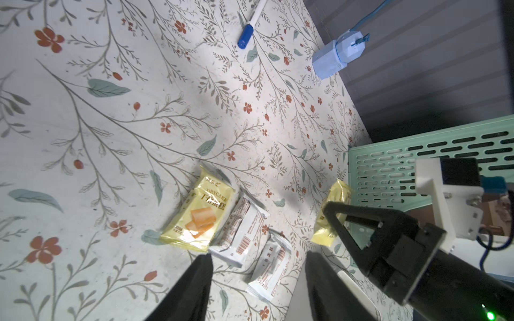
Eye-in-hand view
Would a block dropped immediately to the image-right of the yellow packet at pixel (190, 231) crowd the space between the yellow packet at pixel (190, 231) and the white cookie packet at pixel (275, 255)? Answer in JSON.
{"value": "yes"}
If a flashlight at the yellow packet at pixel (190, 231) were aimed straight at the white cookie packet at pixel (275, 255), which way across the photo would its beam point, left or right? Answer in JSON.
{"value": "right"}
